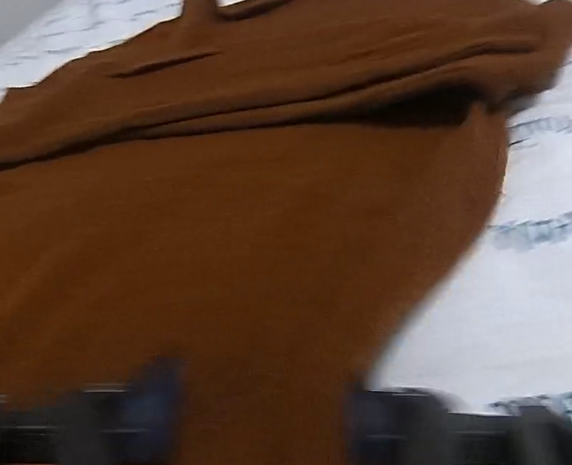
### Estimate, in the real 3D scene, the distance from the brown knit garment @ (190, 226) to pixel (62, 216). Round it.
3 inches.

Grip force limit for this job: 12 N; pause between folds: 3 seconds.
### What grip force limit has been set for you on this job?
12 N

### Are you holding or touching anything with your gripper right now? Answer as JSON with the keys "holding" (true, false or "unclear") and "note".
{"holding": "unclear", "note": "The dark gripper parts are blurred and apart at the bottom edge, with brown fabric visible between them, so contact can't be confirmed."}

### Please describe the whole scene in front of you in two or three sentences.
A brown piece of clothing is spread over a white cloth patterned with broken bluish-grey lines, and its far part is bunched into folds. Blurred dark parts of my gripper show at the bottom left and bottom right. A small patch of plain grey is visible in the top left corner.

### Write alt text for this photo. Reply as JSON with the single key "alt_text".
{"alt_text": "A brown garment lying partly folded on a white cloth with rows of bluish-grey markings, with blurred dark gripper parts at the bottom edge."}

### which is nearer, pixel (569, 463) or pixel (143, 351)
Pixel (569, 463).

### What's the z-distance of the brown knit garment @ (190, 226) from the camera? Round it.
9 inches.

